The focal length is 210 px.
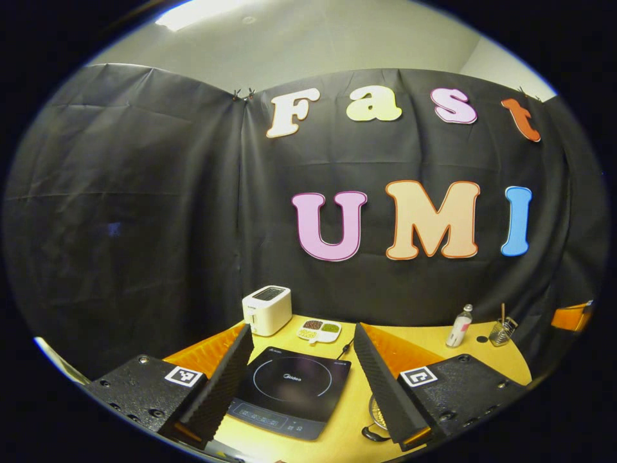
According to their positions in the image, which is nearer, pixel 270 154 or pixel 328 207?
pixel 328 207

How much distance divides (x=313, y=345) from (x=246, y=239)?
59.8 centimetres

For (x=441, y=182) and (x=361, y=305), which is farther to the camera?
(x=361, y=305)

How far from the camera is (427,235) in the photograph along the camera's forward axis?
0.61 m

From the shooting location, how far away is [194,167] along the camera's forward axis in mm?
760

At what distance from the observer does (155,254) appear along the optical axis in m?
0.64

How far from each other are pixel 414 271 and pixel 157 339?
109.8 cm

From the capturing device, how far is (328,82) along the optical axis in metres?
0.70

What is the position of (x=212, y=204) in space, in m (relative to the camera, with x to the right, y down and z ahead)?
(-0.443, -0.145, 0.868)

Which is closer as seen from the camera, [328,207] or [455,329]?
[455,329]

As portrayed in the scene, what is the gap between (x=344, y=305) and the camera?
0.76 metres

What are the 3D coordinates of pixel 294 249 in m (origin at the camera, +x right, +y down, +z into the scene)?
(-0.056, 0.082, 0.833)

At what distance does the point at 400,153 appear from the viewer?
62.0 cm

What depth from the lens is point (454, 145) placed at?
1.737 feet

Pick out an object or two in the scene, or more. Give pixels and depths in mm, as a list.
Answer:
- cooktop (291, 390): 345 mm

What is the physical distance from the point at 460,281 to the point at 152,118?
4.532ft

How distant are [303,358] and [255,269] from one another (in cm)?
54.1

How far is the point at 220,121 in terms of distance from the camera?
82.8 cm
